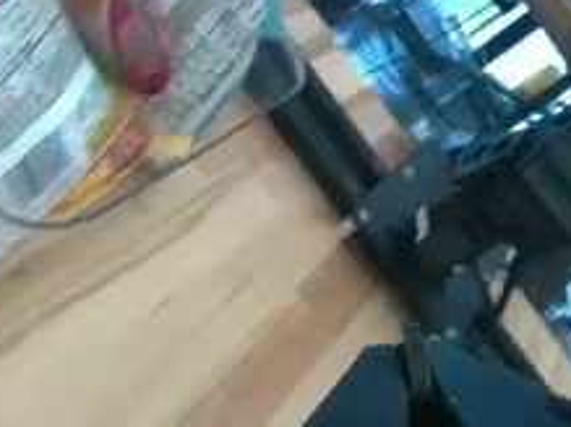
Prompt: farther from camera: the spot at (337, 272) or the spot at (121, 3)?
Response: The spot at (337, 272) is farther.

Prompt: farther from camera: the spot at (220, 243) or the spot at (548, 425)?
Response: The spot at (220, 243) is farther.

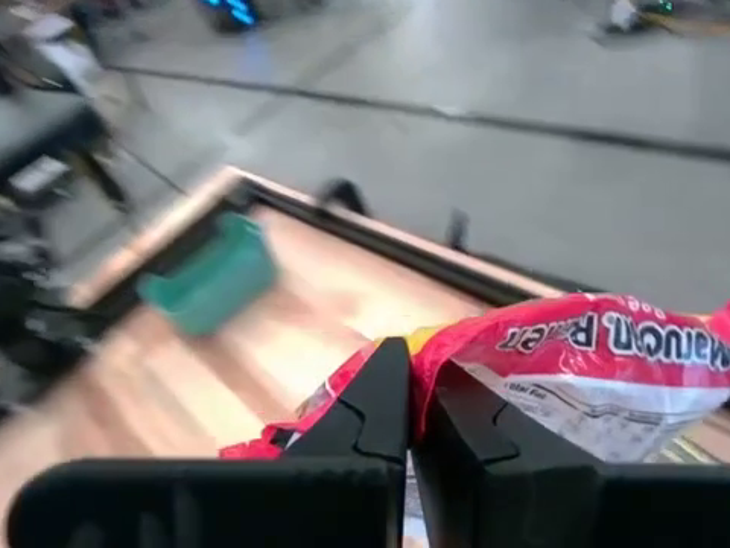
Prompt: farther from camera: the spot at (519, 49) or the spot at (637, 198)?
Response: The spot at (519, 49) is farther.

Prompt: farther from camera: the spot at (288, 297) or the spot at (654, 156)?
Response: The spot at (654, 156) is farther.

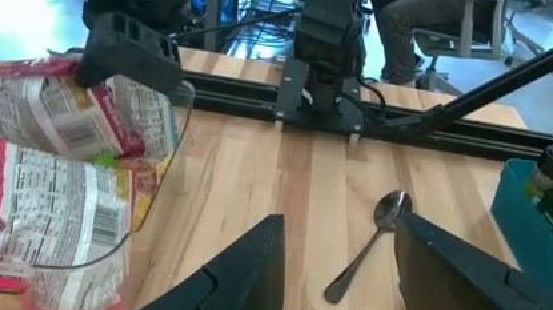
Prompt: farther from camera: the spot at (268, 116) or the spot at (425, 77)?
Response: The spot at (425, 77) is farther.

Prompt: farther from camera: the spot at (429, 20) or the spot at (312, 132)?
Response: The spot at (429, 20) is farther.

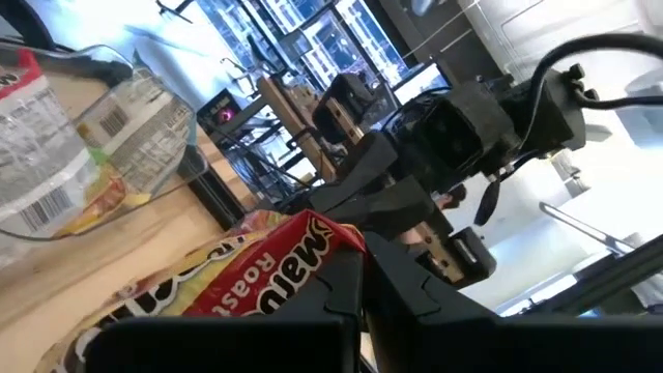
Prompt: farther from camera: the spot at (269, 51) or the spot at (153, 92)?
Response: The spot at (269, 51) is farther.

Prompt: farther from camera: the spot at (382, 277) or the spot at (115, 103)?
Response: The spot at (115, 103) is farther.

